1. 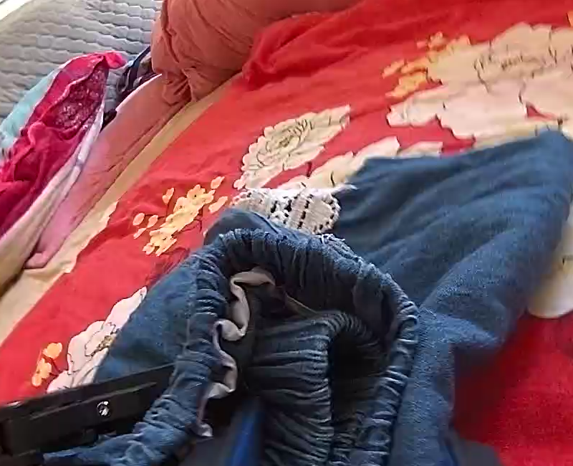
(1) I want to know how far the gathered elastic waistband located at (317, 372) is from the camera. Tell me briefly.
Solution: Approximately 9.9 cm.
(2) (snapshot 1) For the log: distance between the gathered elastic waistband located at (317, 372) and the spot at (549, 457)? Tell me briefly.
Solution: The distance is about 6.3 cm.
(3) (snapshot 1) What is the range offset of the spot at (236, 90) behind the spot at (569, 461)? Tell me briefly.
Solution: 55.4 cm farther.
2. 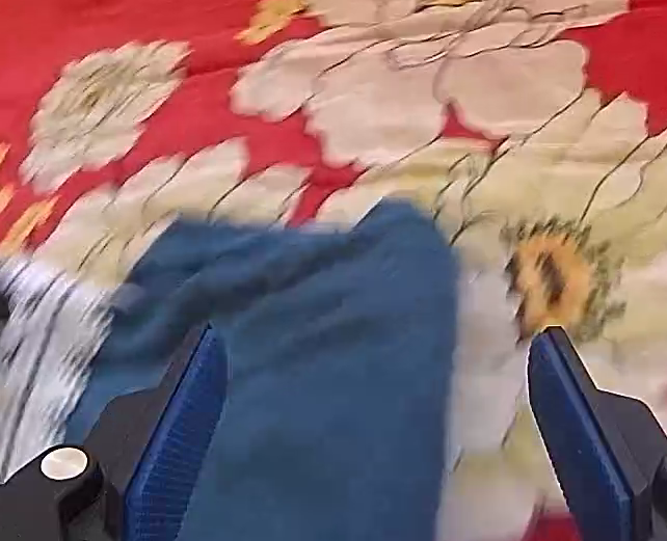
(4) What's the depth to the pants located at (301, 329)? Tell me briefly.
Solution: The camera is 17.1 cm from the pants located at (301, 329).
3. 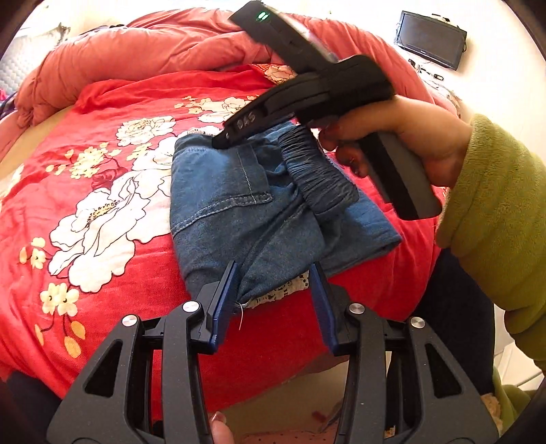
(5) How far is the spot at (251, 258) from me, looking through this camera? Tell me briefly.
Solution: Estimated at 13.2 cm.
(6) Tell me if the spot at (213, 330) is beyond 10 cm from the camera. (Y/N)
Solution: N.
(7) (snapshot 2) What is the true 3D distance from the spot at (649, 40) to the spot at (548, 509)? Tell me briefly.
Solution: Just about 16.6 cm.
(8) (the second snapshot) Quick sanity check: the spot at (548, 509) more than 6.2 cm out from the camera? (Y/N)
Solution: Y.
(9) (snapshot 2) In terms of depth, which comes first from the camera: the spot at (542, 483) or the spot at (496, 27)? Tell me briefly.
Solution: I'd say the spot at (542, 483).
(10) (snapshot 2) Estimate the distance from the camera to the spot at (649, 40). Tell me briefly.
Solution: Somewhere near 20.0 cm.
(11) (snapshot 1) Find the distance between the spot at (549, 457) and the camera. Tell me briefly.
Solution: About 8.3 cm from the camera.
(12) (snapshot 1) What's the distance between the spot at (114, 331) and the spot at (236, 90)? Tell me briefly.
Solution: I get 44.4 cm.
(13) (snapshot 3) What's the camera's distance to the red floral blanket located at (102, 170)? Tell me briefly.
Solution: Somewhere near 20.2 cm.
